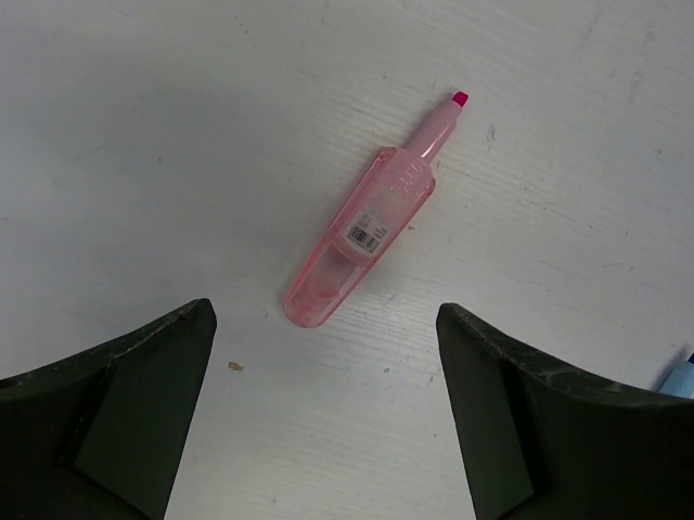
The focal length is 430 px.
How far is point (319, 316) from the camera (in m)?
0.193
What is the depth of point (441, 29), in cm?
16.7
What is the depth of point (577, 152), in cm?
18.5
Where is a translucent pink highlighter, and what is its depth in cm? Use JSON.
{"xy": [396, 184], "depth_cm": 16.8}
